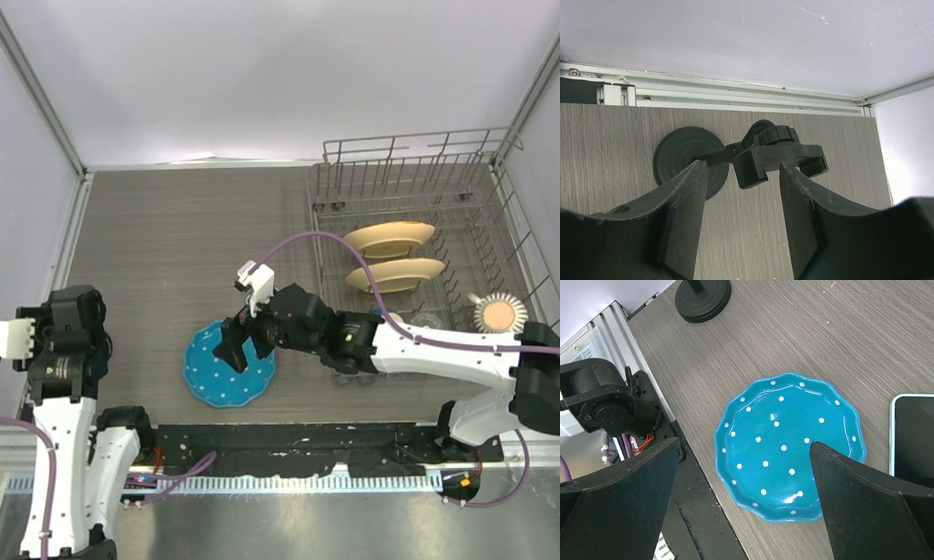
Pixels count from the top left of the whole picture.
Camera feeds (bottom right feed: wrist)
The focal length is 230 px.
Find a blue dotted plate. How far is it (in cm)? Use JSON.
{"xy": [788, 444], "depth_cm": 31.0}
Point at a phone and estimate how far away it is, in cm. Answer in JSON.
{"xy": [912, 441], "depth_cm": 26.6}
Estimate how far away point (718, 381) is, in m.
0.377
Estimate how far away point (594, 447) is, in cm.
42.8
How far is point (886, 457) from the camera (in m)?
0.278
